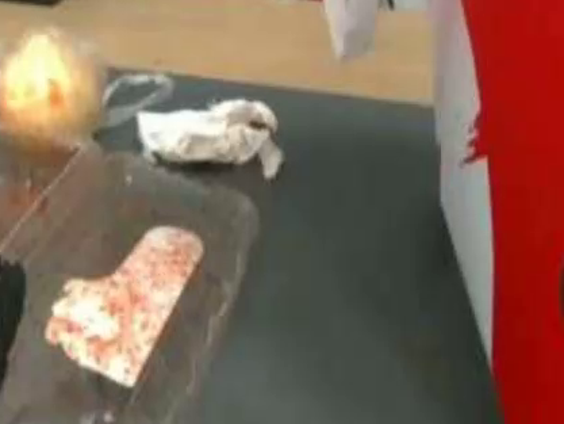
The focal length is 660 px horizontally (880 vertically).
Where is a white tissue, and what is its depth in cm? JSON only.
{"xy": [233, 130], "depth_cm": 47.0}
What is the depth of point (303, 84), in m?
0.605
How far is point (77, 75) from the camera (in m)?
0.480
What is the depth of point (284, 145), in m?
0.506
